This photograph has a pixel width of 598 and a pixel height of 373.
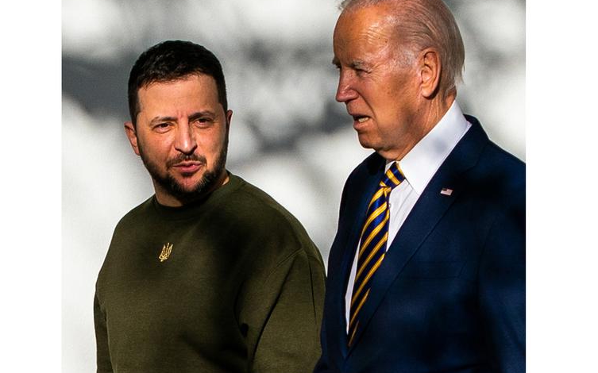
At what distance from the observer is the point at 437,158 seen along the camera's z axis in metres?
6.49

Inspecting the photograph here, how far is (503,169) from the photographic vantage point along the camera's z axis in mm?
6552

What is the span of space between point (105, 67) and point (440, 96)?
141cm

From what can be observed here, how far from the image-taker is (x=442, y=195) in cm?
645

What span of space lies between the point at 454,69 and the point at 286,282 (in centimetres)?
76

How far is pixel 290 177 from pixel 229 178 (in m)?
0.17

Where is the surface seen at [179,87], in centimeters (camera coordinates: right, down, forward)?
(-33, -27, 723)

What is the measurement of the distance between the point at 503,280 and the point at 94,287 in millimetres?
1732

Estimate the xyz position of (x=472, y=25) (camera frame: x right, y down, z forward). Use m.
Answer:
(0.46, -0.42, 6.91)

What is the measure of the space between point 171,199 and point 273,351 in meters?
0.68

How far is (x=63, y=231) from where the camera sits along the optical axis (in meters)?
7.80

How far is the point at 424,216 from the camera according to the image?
6474 mm

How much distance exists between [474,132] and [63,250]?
173 cm

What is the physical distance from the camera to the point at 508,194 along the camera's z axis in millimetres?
6501

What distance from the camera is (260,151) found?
730 centimetres

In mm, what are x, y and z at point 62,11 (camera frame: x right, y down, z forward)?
(-711, -526, 7899)

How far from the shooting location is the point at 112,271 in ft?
25.0

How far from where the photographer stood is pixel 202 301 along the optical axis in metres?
7.14
